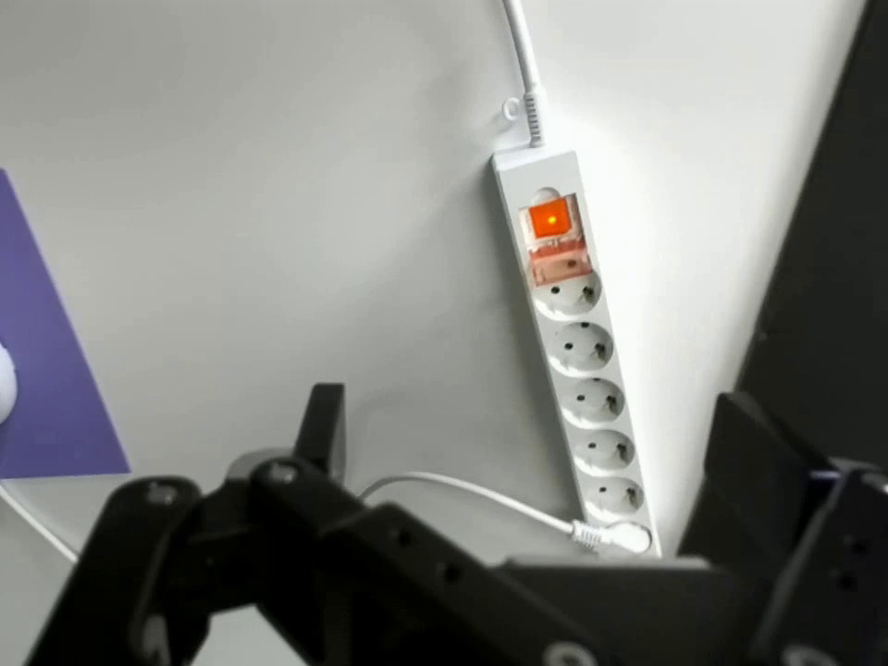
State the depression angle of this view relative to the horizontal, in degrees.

61°.

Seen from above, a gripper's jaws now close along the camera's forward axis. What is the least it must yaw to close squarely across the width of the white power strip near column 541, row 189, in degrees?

74°.

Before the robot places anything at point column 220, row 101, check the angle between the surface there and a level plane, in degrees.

0°.

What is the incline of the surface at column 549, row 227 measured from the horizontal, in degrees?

9°.

